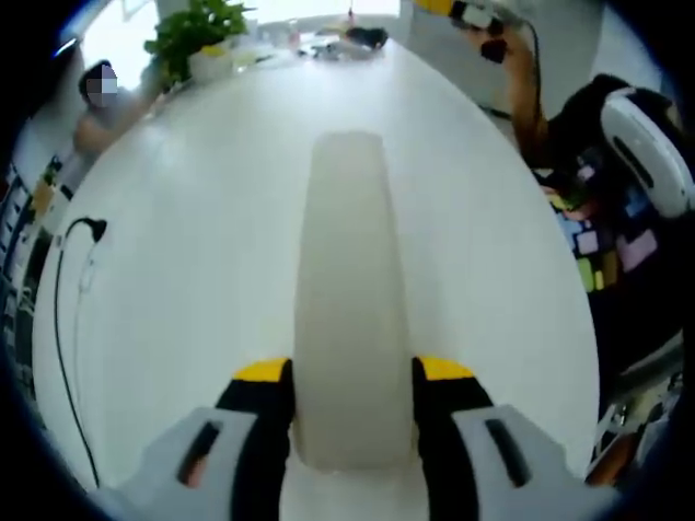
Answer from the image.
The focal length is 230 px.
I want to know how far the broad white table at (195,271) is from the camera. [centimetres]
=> 15.2 cm
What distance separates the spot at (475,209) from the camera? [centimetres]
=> 17.1 cm
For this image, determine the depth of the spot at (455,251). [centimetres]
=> 15.3 cm
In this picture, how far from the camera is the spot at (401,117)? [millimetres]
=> 245 mm
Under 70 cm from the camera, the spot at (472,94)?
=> No
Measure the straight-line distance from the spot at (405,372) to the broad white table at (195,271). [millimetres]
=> 164 mm
